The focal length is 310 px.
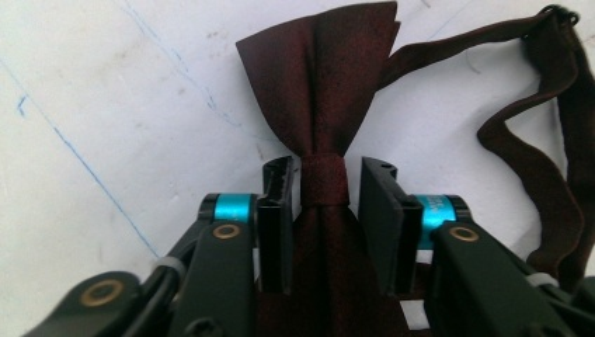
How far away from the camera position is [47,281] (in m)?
0.112

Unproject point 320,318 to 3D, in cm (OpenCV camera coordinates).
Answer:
(0.6, 4.2, 8.5)

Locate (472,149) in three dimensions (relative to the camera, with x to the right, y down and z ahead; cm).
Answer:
(6.5, -0.7, 11.3)

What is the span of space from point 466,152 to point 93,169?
14.2 centimetres

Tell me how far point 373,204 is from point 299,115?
3.3 cm

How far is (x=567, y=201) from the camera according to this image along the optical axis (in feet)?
0.327

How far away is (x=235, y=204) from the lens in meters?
0.079

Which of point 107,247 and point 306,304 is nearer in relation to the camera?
point 306,304

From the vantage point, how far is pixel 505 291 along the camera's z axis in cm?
5.1

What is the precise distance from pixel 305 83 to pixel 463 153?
0.066 metres

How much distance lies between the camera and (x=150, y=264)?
111mm

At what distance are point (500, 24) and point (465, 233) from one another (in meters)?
0.082

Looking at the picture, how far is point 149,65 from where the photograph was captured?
12.2 centimetres

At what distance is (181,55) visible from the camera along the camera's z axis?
4.82 inches

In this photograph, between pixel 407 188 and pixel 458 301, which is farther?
pixel 407 188

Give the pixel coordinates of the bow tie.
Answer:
(329, 84)

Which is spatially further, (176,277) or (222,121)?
(222,121)

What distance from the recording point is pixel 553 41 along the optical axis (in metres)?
0.105
